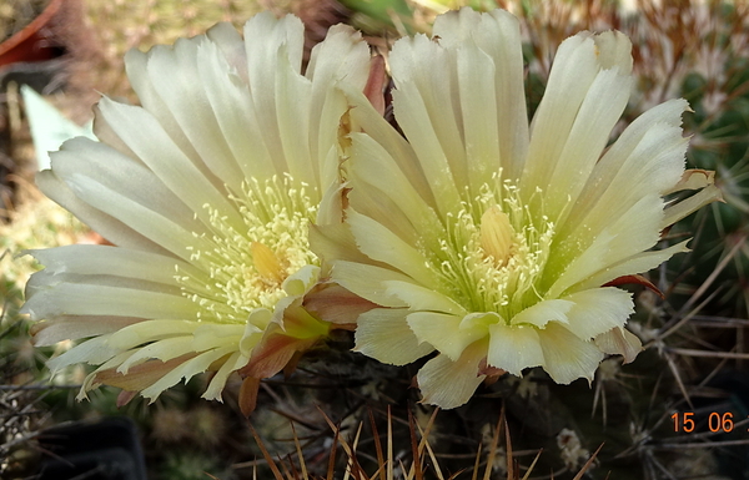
From the camera's point of view, is point (x=351, y=101) or the flower center at pixel (x=251, y=249) farther away?
the flower center at pixel (x=251, y=249)
Quick one: the ruffled petal at pixel (x=388, y=337) or point (x=511, y=126), which is farther out from the camera?
point (x=511, y=126)
Estimate depth: the white flower petal at pixel (x=576, y=116).
17.5 cm
How far is point (x=292, y=122) from where the picture was taken?
17.9 cm
what is distance between point (x=112, y=308) and the flower center at pixel (x=251, y=249)
3.2 cm
